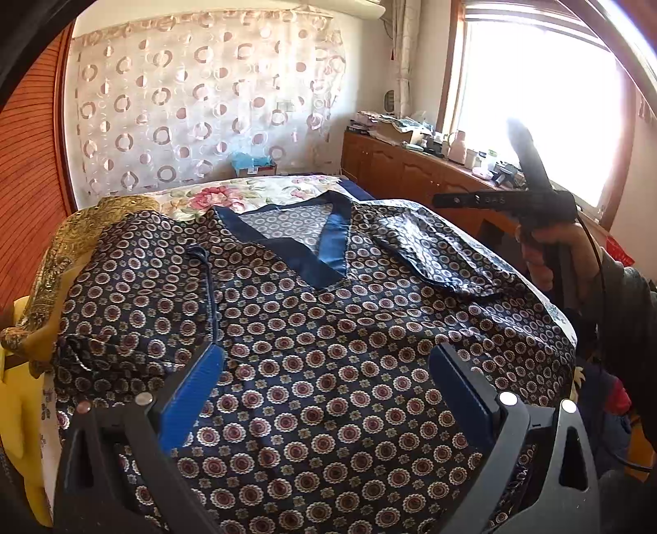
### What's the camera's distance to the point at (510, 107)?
Around 1.15 m

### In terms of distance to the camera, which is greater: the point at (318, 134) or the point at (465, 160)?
The point at (318, 134)

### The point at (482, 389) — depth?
Around 0.07 m

